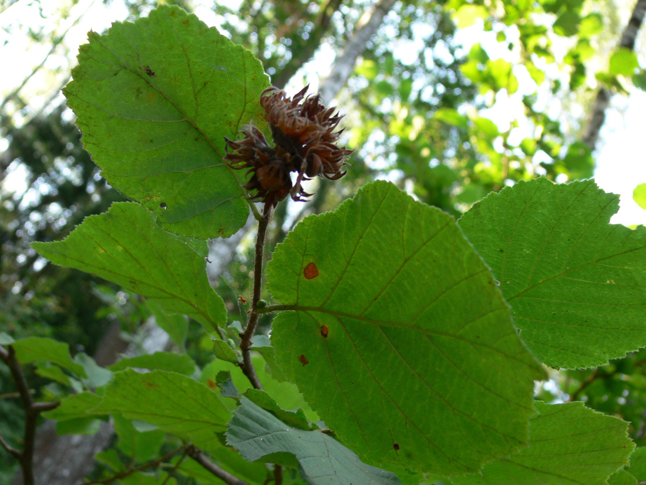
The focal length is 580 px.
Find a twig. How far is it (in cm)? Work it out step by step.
Position in the image: (253, 302)
Opposite edges: (251, 383), (265, 202)
Size in pixels = √((265 − 251)² + (383 − 202)²) = 182 px
Real size ≈ 6.8 cm
Depth = focal length × real size ÷ size in pixels = 580 × 6.8 ÷ 182 = 21.7 cm
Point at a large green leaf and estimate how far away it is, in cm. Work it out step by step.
Position in the image: (401, 334)
Opposite edges: (311, 218), (490, 458)
Size in pixels = √((490 − 311)² + (458 − 218)²) = 299 px
Real size ≈ 9.3 cm
Depth = focal length × real size ÷ size in pixels = 580 × 9.3 ÷ 299 = 18.0 cm
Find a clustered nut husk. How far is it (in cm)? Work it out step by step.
Position in the image: (290, 148)
Opposite edges: (245, 184), (333, 110)
Size in pixels = √((333 − 245)² + (184 − 110)²) = 115 px
Real size ≈ 3.8 cm
Depth = focal length × real size ÷ size in pixels = 580 × 3.8 ÷ 115 = 19.2 cm
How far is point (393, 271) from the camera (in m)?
0.179
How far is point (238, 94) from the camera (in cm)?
21.1
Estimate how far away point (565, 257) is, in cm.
21.2
